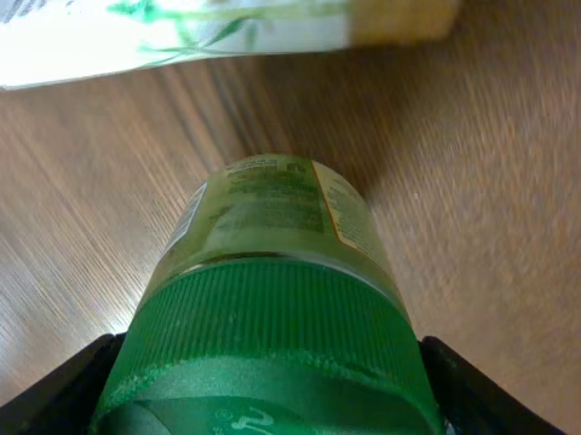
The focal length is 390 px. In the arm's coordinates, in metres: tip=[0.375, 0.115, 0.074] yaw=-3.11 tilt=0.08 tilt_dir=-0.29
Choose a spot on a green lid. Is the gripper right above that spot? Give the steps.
Green lid: pixel (271, 346)
Going straight down, the gripper lands at: (277, 222)
Error right in the image ≈ 0.004 m
Error up in the image ≈ 0.029 m, after correcting for the viewing angle (in raw pixels, the point is below the landing spot)
Image right, in the arm's axes = (cos(yaw), sin(yaw)) = (cos(-3.11), sin(-3.11)) = (-1.000, -0.032)
Image up, in the arm's axes = (-sin(yaw), cos(yaw)) = (0.032, -1.000)
Move = error right * image right + error up * image up = 0.004 * (-1.000, -0.032) + 0.029 * (0.032, -1.000) = (-0.003, -0.029) m
New position = tip + move = (0.375, 0.115) + (-0.003, -0.029) = (0.372, 0.086) m
Length of the move = sqrt((-0.003)^2 + (-0.029)^2) = 0.029 m
Lined up (within 0.02 m)? 0.029 >= 0.02, so no
